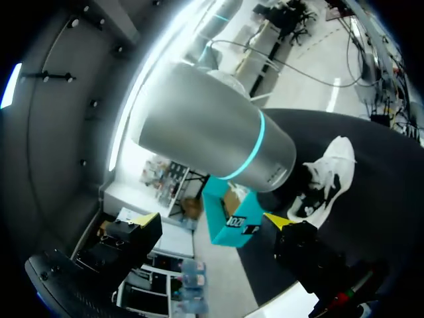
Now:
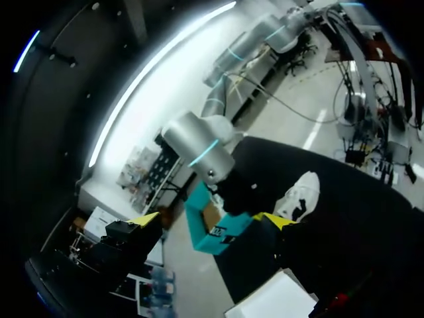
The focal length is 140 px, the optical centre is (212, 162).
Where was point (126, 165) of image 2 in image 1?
[146, 162]
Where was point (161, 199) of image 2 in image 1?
[186, 190]
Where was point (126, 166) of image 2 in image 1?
[147, 163]
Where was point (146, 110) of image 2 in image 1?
hidden
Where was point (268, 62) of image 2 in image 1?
[271, 36]
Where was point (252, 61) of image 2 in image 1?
[254, 37]
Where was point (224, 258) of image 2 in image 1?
[248, 251]
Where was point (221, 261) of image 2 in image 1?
[244, 255]
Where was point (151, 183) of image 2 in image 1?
[174, 176]
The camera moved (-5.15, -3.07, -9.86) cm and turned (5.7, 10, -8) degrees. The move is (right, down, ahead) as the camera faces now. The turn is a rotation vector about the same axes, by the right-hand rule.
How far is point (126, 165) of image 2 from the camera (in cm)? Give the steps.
Same point in image 1: (146, 162)
Lens distortion: too large to triangulate
Depth ~ 300.8 cm
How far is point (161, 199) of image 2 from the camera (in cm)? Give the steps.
Same point in image 1: (186, 190)
Lens distortion: small
Without the rotation = (186, 190) rotated by (-5.7, -10, 8) degrees = (154, 201)
Disparity in x = 154 - 161 = -7 px, too small to triangulate
Depth ~ 345.8 cm
